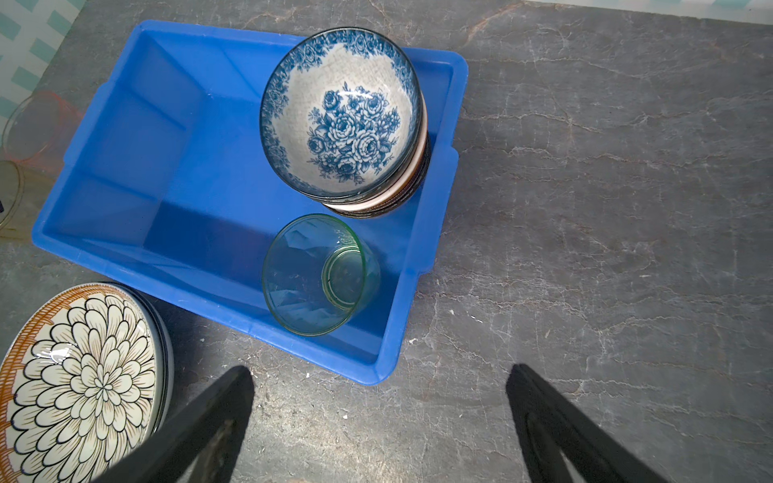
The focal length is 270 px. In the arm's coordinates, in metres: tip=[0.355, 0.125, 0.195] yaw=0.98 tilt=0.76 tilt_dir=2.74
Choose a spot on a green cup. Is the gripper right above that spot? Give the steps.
Green cup: at (318, 276)
Where the gripper would land: (400, 352)
Gap right in the image ≈ -0.092 m
Gap up in the image ≈ 0.059 m
Image right, in the arm's axes = (cos(yaw), sin(yaw)) = (cos(0.98), sin(0.98)) = (0.557, 0.830)
Image up, in the arm's axes = (-sin(yaw), cos(yaw)) = (-0.830, 0.557)
Move = gap right · image right + gap up · image up = -0.092 · (0.557, 0.830) + 0.059 · (-0.830, 0.557) = (-0.100, -0.043) m
New position = tip + move = (0.355, 0.125) + (-0.100, -0.043) = (0.255, 0.082) m
Distance to move = √((-0.100)² + (-0.043)²) = 0.109 m
Lined up (within 0.02 m)? 0.109 ≥ 0.02, so no
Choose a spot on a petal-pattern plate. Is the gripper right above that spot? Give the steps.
Petal-pattern plate: at (79, 376)
Where the gripper would land: (400, 352)
Gap right in the image ≈ -0.373 m
Gap up in the image ≈ -0.041 m
Image right, in the arm's axes = (cos(yaw), sin(yaw)) = (cos(0.98), sin(0.98)) = (0.557, 0.830)
Image up, in the arm's axes = (-sin(yaw), cos(yaw)) = (-0.830, 0.557)
Move = gap right · image right + gap up · image up = -0.373 · (0.557, 0.830) + (-0.041) · (-0.830, 0.557) = (-0.174, -0.332) m
New position = tip + move = (0.355, 0.125) + (-0.174, -0.332) = (0.181, -0.207) m
Distance to move = √((-0.174)² + (-0.332)²) = 0.375 m
Lined up (within 0.02 m)? 0.375 ≥ 0.02, so no
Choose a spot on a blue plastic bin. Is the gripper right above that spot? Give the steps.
Blue plastic bin: at (138, 138)
Where the gripper would land: (400, 352)
Gap right in the image ≈ -0.304 m
Gap up in the image ≈ 0.207 m
Image right, in the arm's axes = (cos(yaw), sin(yaw)) = (cos(0.98), sin(0.98)) = (0.557, 0.830)
Image up, in the arm's axes = (-sin(yaw), cos(yaw)) = (-0.830, 0.557)
Move = gap right · image right + gap up · image up = -0.304 · (0.557, 0.830) + 0.207 · (-0.830, 0.557) = (-0.341, -0.137) m
New position = tip + move = (0.355, 0.125) + (-0.341, -0.137) = (0.014, -0.012) m
Distance to move = √((-0.341)² + (-0.137)²) = 0.367 m
Lined up (within 0.02 m)? 0.367 ≥ 0.02, so no
